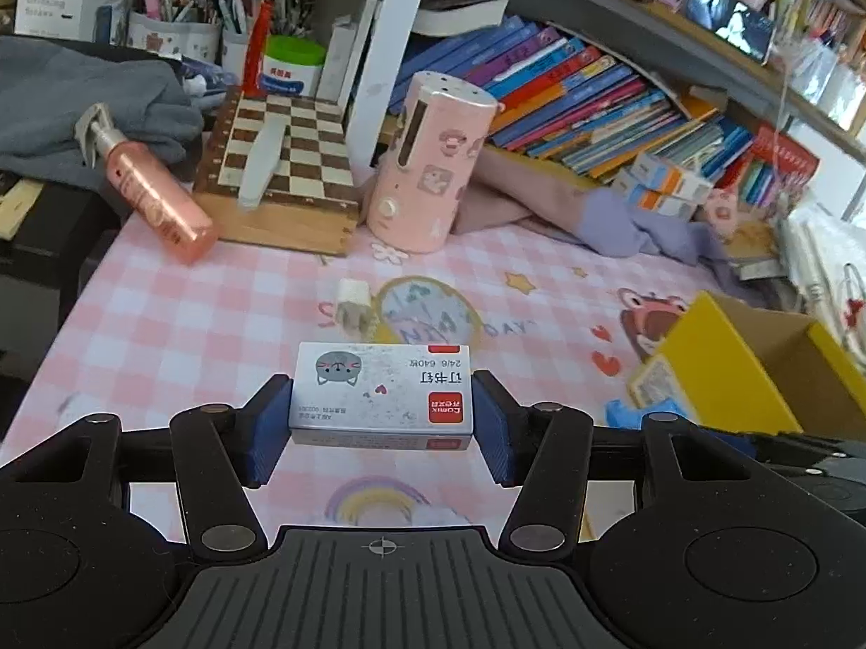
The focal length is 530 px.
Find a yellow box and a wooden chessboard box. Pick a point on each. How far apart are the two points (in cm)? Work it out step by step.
Yellow box: at (741, 367), depth: about 31.0 cm
Wooden chessboard box: at (310, 204), depth: about 43.0 cm
Difference in the image plane: about 33.9 cm
Depth difference = 43.0 - 31.0 = 12.0 cm
Total distance = sqrt(difference in the image plane^2 + depth difference^2) = sqrt(33.9^2 + 12.0^2) = 36.0 cm
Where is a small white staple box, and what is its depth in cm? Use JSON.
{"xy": [356, 395], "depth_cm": 13.5}
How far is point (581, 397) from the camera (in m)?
0.403
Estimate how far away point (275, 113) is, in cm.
57.0
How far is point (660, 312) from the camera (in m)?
0.564
